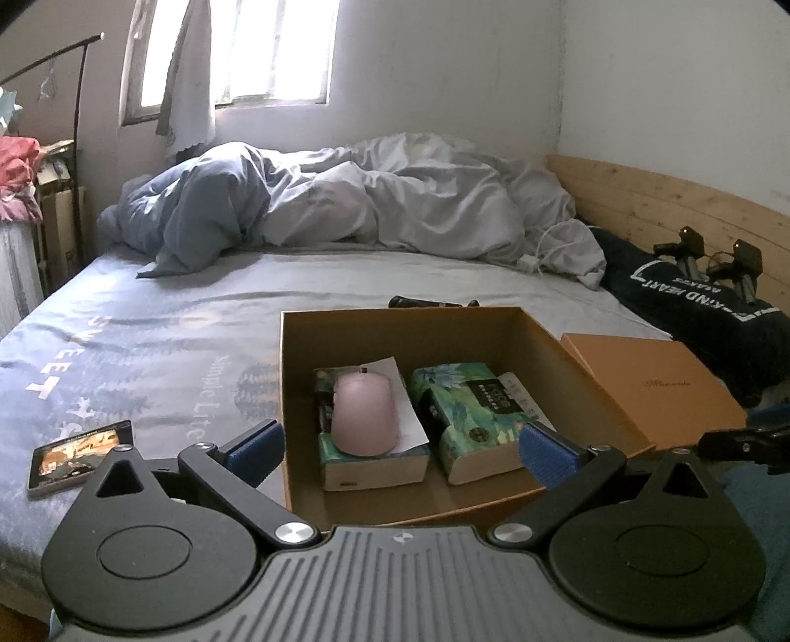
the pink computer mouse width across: 6 cm.
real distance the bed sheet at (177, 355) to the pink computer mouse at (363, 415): 34 cm.
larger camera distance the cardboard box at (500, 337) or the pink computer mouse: The cardboard box.
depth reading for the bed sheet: 46 cm.
